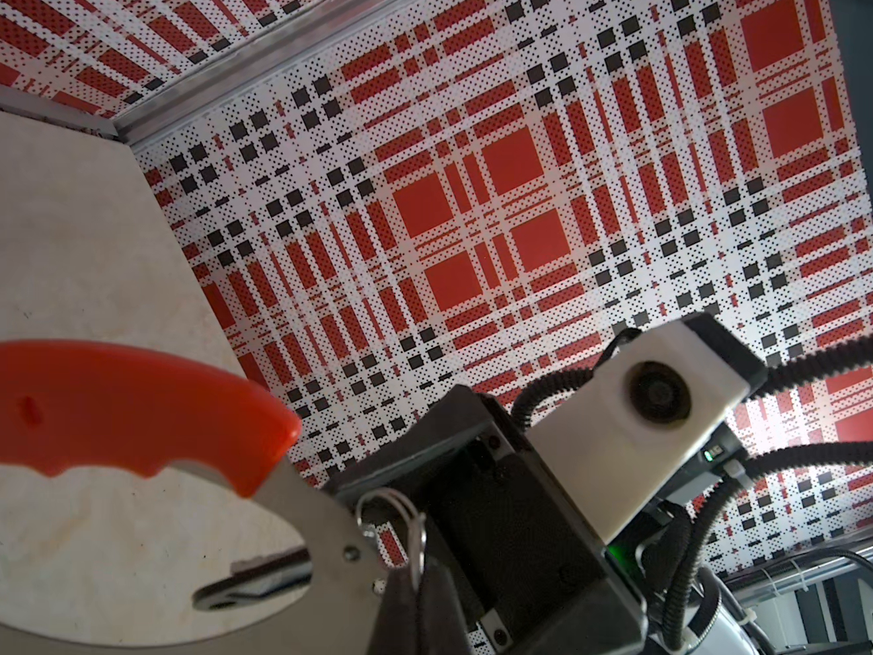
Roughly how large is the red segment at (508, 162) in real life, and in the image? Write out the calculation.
True size ~ 7.1 cm
Opposite edges: (489, 171), (535, 150)
Size in pixels = sqrt((535 - 489)**2 + (171 - 150)**2) = 51 px
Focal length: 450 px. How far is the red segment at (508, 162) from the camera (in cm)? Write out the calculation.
Distance = focal length * true size / size in pixels = 450 * 7.1 / 51 = 62.6 cm
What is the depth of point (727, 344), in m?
0.146
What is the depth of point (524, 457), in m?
0.179
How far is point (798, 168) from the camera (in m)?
0.635
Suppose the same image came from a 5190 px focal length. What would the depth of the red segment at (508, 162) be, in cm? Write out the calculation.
Distance = focal length * true size / size in pixels = 5190 * 7.1 / 51 = 722.5 cm
